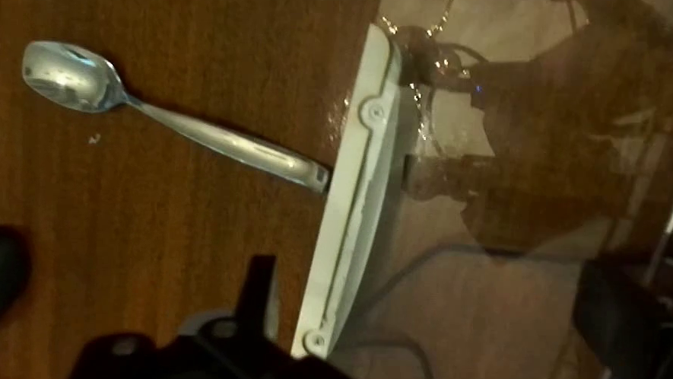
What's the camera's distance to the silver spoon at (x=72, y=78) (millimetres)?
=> 331 millimetres
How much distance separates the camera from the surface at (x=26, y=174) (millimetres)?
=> 387 millimetres
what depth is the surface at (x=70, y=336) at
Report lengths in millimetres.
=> 395 millimetres
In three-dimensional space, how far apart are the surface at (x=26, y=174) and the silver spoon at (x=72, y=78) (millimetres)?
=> 100 millimetres
